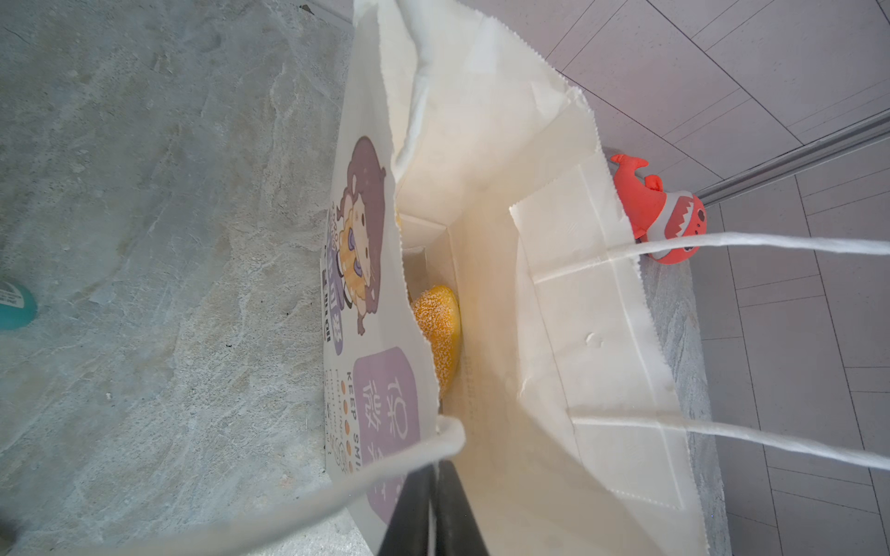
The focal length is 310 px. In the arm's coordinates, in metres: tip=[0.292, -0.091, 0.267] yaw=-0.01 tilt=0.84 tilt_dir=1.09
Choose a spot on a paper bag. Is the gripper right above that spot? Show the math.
Paper bag: at (496, 188)
Going straight down, the gripper lands at: (384, 443)
Error right in the picture: about 0.101 m
Error up in the picture: about 0.164 m
Picture right, in the arm's axes = (cos(yaw), sin(yaw)) = (cos(-0.01), sin(-0.01)) = (1.000, -0.010)
Picture up, in the arm's axes = (-sin(yaw), cos(yaw)) = (0.010, 1.000)
Move = error right * picture right + error up * picture up = 0.101 * (1.000, -0.010) + 0.164 * (0.010, 1.000) = (0.103, 0.163) m
Target = tip + move = (0.292, -0.091) + (0.103, 0.163) = (0.395, 0.072) m
Distance to move = sqrt(0.103^2 + 0.163^2) = 0.193 m
Lined up (within 0.02 m)? 0.193 >= 0.02, so no
